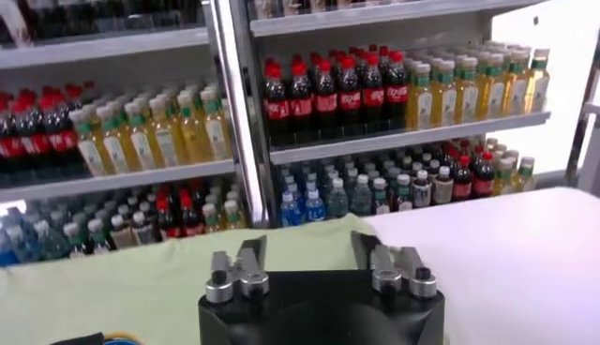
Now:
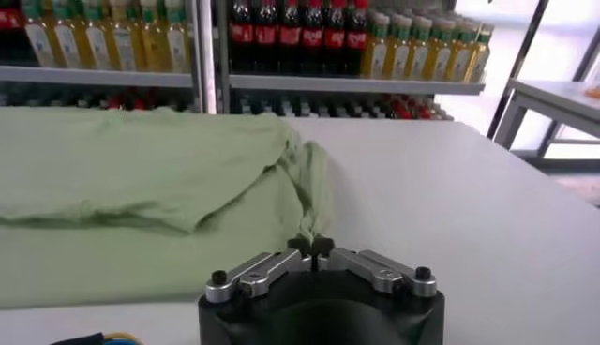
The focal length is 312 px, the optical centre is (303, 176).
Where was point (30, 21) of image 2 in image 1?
[82, 137]
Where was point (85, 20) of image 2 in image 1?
[129, 126]
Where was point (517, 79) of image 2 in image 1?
[593, 102]
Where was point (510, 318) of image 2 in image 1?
out of view
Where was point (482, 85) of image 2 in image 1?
[547, 113]
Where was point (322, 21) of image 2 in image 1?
[359, 81]
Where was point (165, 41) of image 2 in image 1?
[204, 131]
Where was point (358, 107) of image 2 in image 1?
[407, 157]
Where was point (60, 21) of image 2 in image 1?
[107, 132]
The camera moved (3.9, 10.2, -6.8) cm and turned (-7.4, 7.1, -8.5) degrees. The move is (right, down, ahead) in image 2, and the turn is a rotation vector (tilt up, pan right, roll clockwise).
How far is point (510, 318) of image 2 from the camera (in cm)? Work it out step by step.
Match in image 1: out of view, so can't triangulate
Depth by eye: about 21.9 cm
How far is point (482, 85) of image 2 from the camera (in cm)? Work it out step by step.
Match in image 1: (547, 113)
Lens distortion: small
Corrected for the turn = (547, 113) rotated by (7.4, -7.1, 8.5) degrees = (504, 110)
Shift in y = 110 - 85 = 25 px
Pixels from centre = 110 - 176 = -66 px
Depth = (focal length * move down - pixels from centre * move ahead) / shift = (312 * 10.2 - (-66) * (-6.8)) / 25 = (3182.4 - 448.8) / 25 = 2733.6 / 25 = 109.3 cm
